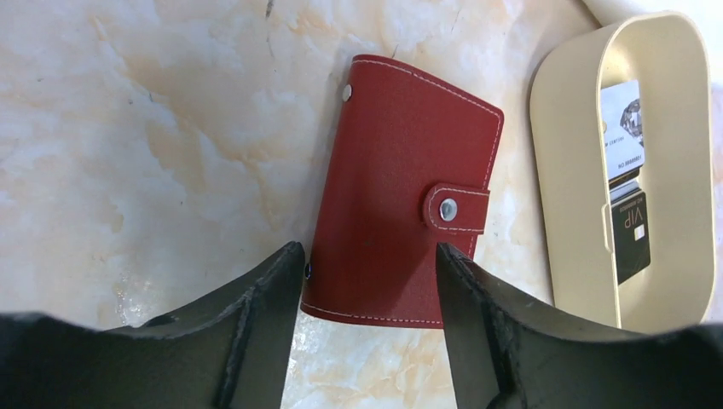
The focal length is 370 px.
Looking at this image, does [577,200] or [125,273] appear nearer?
[125,273]

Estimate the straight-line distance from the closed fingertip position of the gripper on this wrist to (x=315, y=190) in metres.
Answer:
0.034

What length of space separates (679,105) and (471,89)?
0.139 m

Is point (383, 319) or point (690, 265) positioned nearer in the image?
point (383, 319)

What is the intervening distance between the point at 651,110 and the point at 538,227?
10.8 centimetres

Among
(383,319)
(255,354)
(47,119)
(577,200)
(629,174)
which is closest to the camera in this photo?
(255,354)

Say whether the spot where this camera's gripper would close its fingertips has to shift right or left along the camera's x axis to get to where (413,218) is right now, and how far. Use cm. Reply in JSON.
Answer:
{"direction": "right", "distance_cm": 1.9}

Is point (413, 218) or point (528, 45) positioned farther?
point (528, 45)

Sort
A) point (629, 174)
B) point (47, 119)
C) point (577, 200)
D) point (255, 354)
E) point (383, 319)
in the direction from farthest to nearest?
point (629, 174)
point (577, 200)
point (383, 319)
point (47, 119)
point (255, 354)

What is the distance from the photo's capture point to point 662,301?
244mm

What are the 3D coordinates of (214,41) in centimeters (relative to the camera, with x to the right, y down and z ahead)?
(-5.6, -5.9, 13.3)

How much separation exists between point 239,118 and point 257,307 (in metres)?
0.079

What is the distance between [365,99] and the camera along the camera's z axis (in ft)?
0.461

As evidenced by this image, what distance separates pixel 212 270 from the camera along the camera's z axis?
0.457 feet

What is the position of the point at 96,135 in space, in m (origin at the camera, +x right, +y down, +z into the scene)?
(-0.089, -0.023, 0.120)

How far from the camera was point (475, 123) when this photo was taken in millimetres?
162

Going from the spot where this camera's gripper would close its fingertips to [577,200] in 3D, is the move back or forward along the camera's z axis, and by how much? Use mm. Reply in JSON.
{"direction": "forward", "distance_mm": 39}

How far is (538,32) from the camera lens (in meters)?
0.203

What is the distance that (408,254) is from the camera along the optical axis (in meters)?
0.152

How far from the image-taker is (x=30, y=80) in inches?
4.40

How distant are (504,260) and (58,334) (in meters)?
0.202

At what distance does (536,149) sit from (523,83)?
0.120 feet

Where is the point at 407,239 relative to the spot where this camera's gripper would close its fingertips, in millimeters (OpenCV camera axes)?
(16, -5, 2)

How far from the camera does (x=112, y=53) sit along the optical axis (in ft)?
0.394

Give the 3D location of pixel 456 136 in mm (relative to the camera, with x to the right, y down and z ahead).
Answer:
(38, -29, 157)

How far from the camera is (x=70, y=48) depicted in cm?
11.5

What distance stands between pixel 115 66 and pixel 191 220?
5.7cm
